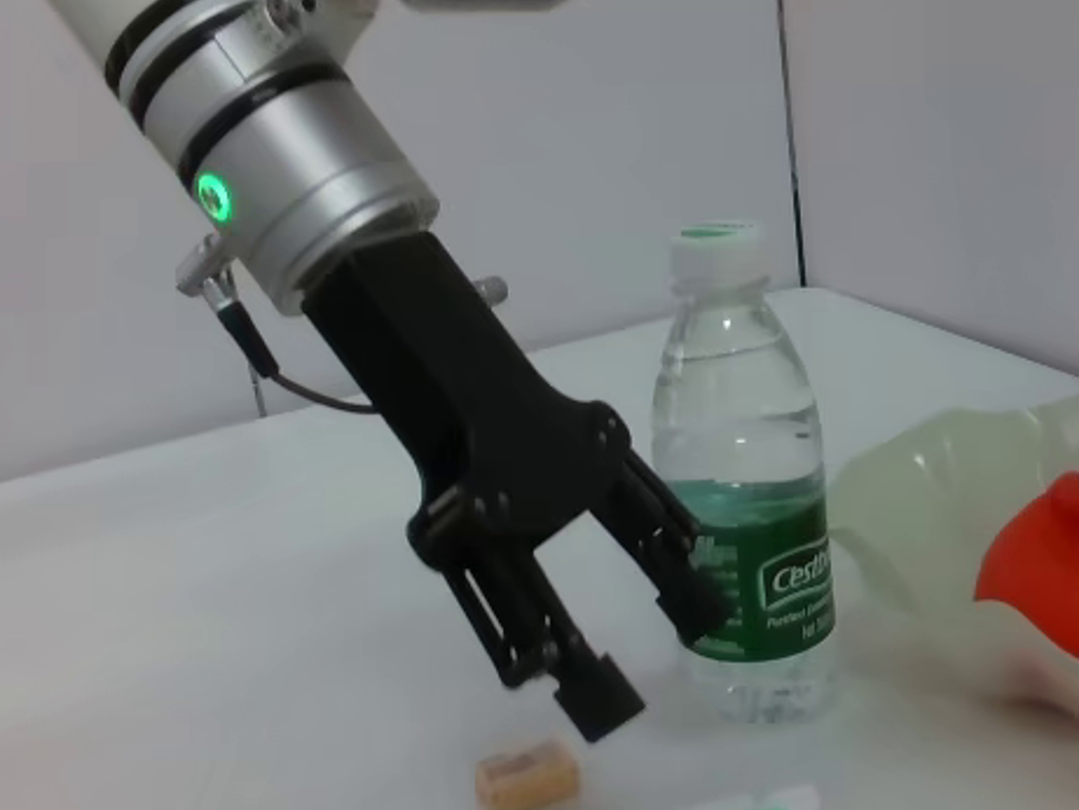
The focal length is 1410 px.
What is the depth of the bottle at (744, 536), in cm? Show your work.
True size ≈ 17.8 cm
Endpoints: (719, 226), (760, 723)
Size in pixels = √((760 − 719)² + (723 − 226)²) = 499 px
Distance = focal length × true size / size in pixels = 1410 × 17.8 / 499 = 50.3 cm
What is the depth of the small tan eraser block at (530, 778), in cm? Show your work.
True size ≈ 3.4 cm
Endpoints: (479, 794), (575, 766)
Size in pixels = √((575 − 479)² + (794 − 766)²) = 100 px
Distance = focal length × true size / size in pixels = 1410 × 3.4 / 100 = 47.9 cm
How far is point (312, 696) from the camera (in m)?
0.57
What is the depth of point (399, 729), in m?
0.54
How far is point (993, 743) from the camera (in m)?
0.49
